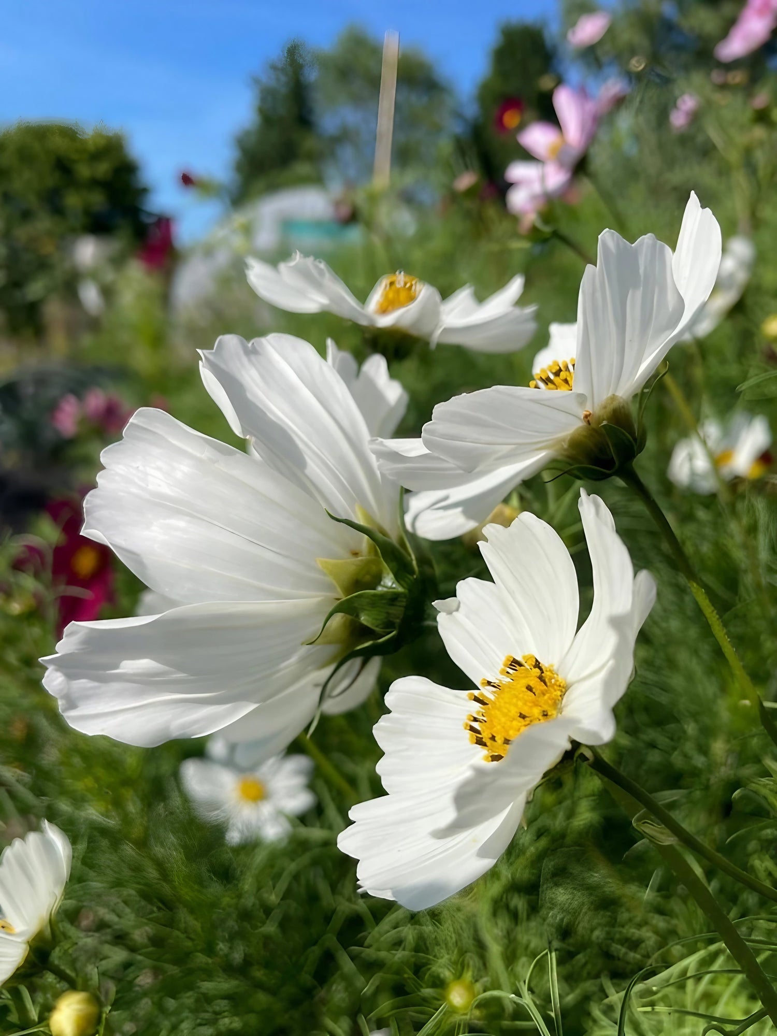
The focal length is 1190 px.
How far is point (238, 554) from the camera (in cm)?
18.1
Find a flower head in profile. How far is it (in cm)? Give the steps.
Pixel: (245, 555)
Endpoints: (149, 745), (342, 356)
Size in the image = √((342 - 149)² + (745 - 356)²) = 434 px
Actual size ≈ 6.6 cm
Depth = focal length · actual size / size in the image = 1190 · 6.6 / 434 = 18.1 cm
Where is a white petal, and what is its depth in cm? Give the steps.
Pixel: (182, 667)
Endpoints: (49, 692), (329, 648)
Size in the image = √((329 - 49)² + (692 - 648)²) = 283 px
Actual size ≈ 4.1 cm
Depth = focal length · actual size / size in the image = 1190 · 4.1 / 283 = 17.2 cm
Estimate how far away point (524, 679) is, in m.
0.174
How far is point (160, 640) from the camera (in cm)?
17.0
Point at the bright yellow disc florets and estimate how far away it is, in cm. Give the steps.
Pixel: (513, 703)
Endpoints: (473, 744), (551, 665)
Size in the image = √((551 - 473)² + (744 - 665)²) = 111 px
Actual size ≈ 1.6 cm
Depth = focal length · actual size / size in the image = 1190 · 1.6 / 111 = 17.2 cm
